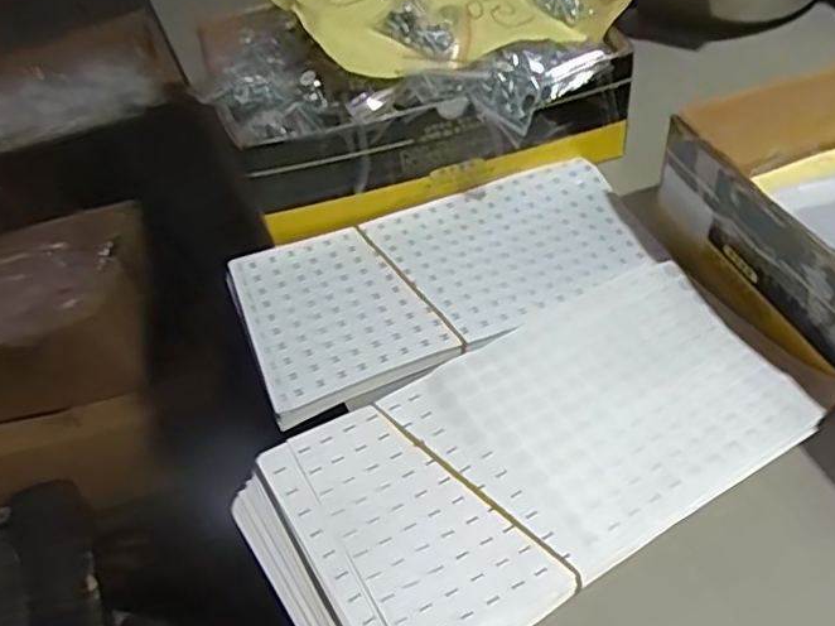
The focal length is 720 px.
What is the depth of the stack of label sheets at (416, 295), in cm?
41.7
